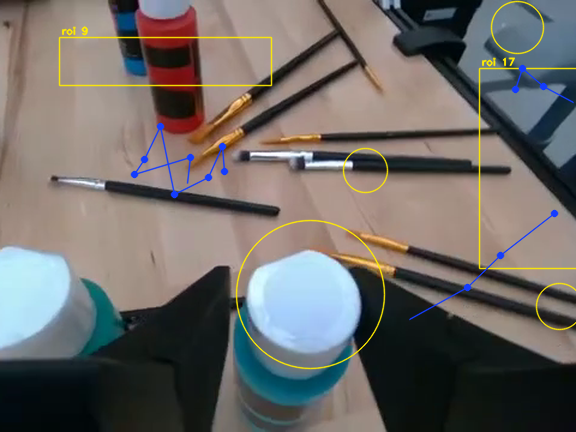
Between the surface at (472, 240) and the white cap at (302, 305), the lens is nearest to the white cap at (302, 305).
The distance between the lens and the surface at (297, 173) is 0.248 metres.
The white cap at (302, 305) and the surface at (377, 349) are 0.019 metres apart.
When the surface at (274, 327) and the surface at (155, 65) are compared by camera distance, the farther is the surface at (155, 65).
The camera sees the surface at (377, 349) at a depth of 0.087 metres.
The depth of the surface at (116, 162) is 0.239 metres.
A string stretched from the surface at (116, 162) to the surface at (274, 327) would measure 0.195 metres.
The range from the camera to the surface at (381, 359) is 0.085 metres.
